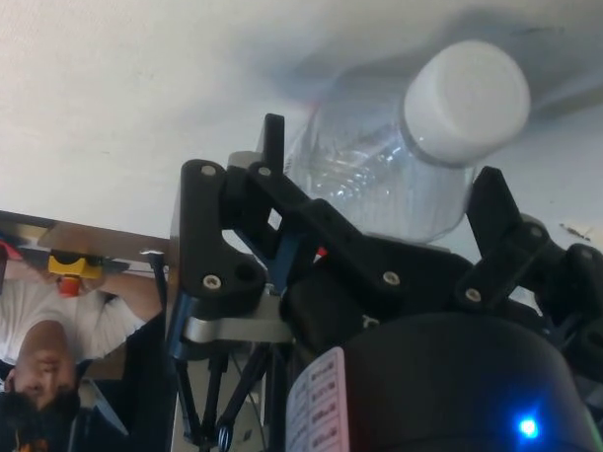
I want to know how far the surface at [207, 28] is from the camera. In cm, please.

20.7 centimetres

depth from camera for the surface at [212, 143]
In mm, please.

325 millimetres

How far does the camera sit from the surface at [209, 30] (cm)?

20.8 centimetres

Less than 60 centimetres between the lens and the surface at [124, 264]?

no

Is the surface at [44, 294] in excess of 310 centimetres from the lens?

no

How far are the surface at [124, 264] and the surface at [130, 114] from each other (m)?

1.214 metres

